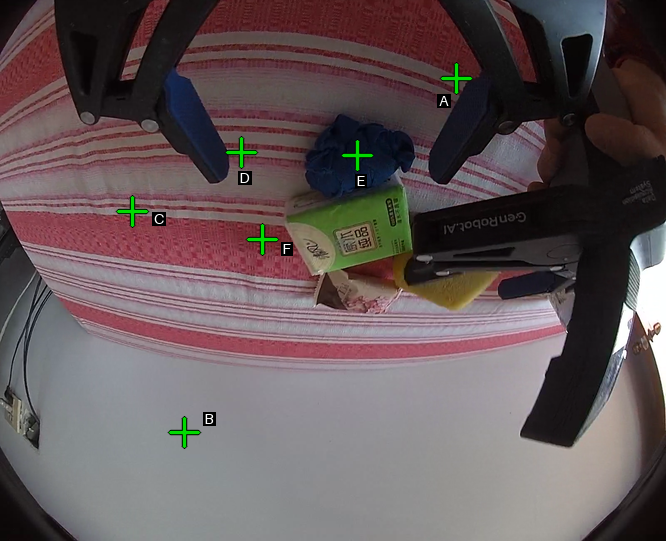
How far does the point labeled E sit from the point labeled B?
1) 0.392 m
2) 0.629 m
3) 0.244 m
1
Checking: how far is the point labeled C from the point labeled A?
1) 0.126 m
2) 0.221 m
2
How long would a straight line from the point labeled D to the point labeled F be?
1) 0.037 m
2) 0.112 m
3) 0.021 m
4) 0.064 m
4
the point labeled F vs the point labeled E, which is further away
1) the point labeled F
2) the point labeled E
1
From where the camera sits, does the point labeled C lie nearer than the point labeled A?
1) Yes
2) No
2
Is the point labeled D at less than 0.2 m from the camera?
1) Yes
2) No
1
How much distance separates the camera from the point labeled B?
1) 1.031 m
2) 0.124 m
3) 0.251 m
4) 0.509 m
3
